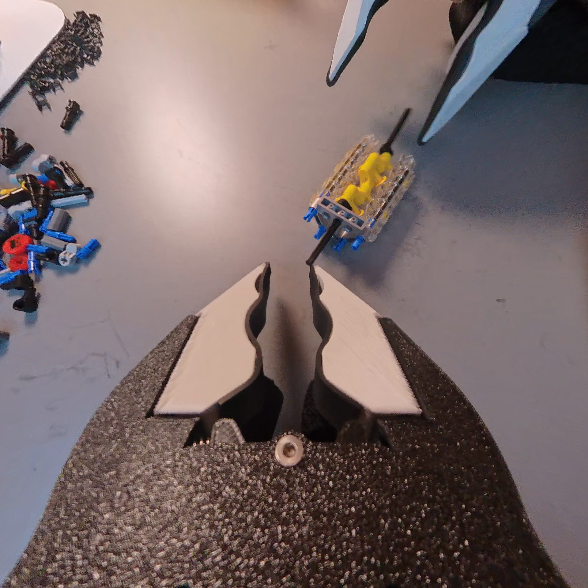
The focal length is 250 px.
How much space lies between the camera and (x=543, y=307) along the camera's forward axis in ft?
0.55

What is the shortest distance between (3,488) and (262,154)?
260 mm

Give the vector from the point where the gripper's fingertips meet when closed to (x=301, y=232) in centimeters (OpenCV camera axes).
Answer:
(0.6, -3.0, 2.6)

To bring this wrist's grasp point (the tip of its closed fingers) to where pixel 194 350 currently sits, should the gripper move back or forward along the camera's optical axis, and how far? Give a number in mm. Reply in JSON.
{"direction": "back", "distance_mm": 72}

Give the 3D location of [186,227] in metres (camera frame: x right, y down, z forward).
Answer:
(-0.078, -0.048, 0.177)

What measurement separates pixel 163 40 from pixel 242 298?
285 millimetres

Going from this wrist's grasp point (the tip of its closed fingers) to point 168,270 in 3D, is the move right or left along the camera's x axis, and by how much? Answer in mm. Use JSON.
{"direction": "left", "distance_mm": 86}

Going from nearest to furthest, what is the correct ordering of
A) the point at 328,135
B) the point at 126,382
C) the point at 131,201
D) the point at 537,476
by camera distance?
the point at 126,382 → the point at 537,476 → the point at 131,201 → the point at 328,135

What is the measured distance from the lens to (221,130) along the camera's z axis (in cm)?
20.3

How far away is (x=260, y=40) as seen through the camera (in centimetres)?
23.3

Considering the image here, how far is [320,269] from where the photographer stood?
0.13m

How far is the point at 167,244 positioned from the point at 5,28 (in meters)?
0.27

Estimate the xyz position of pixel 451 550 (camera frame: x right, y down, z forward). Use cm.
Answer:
(2.5, 4.1, 4.0)

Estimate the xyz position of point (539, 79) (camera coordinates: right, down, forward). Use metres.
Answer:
(0.223, -0.195, 0.224)

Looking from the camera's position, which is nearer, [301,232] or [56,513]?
[56,513]

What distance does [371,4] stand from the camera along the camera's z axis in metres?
0.13

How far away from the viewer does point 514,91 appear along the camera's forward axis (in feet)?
0.73

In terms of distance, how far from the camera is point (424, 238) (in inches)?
7.09

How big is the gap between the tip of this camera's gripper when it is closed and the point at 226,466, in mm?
115

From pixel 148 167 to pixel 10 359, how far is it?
0.508 feet

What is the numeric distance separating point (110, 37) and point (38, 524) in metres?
0.36

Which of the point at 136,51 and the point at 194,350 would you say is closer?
the point at 194,350

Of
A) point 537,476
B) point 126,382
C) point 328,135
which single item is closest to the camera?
point 126,382

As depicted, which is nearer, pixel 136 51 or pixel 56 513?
pixel 56 513

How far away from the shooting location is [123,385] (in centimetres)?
7.2

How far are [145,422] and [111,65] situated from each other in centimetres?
30.9

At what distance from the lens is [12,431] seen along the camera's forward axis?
0.14 meters
